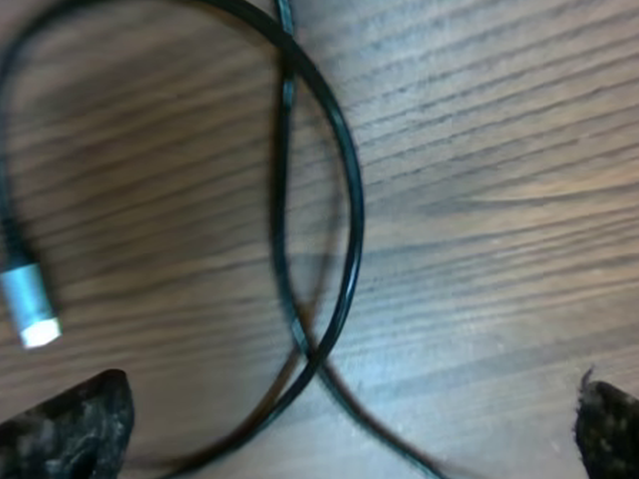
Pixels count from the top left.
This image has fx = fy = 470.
Question: How far from the silvery plug @ <30, 300> is the spot at <205, 86>?
Answer: Measured point to point, the spot at <205, 86> and the silvery plug @ <30, 300> are 9.3 centimetres apart.

Question: the camera and the spot at <153, 421> less than 10 centimetres apart?
Answer: no

Question: how far away is the silvery plug @ <30, 300> from the camera in this shot
Answer: The depth of the silvery plug @ <30, 300> is 16.4 centimetres.

Question: Report the depth value at the spot at <313, 99>.
Answer: The z-distance from the camera to the spot at <313, 99> is 14.9 centimetres.

